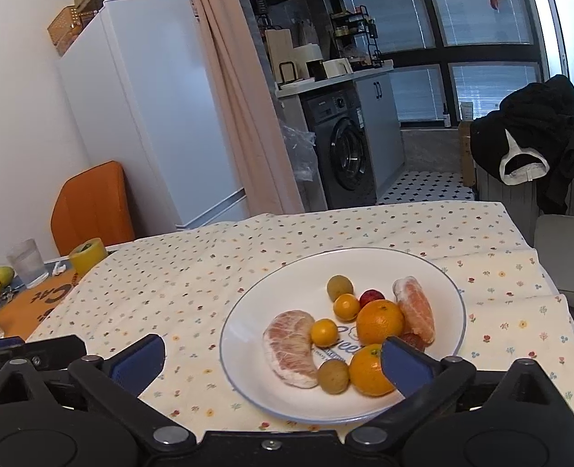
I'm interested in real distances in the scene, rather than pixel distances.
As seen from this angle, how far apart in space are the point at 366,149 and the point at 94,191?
164.0cm

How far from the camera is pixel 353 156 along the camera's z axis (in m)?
1.989

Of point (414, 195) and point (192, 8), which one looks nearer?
point (192, 8)

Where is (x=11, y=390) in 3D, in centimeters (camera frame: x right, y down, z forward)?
(-7.3, 4.0, 5.9)

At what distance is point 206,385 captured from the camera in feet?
0.897

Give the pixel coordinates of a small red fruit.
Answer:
(372, 296)

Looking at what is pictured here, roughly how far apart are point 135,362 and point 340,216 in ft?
1.503

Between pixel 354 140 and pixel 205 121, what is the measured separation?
1.100 metres

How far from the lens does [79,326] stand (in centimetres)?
41.9

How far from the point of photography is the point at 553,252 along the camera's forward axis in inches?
28.58

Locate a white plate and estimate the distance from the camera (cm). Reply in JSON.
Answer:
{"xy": [253, 320], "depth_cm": 31.4}

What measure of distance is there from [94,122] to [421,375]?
1.420 m

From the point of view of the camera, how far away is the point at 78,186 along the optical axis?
1.202m

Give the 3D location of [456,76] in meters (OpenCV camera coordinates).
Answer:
(1.340, -1.255, 2.221)

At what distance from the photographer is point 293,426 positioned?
222 millimetres

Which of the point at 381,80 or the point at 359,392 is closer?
the point at 359,392

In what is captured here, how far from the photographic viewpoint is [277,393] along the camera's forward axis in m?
0.241

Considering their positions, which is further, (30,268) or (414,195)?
(414,195)

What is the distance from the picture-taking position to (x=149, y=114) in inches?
39.31
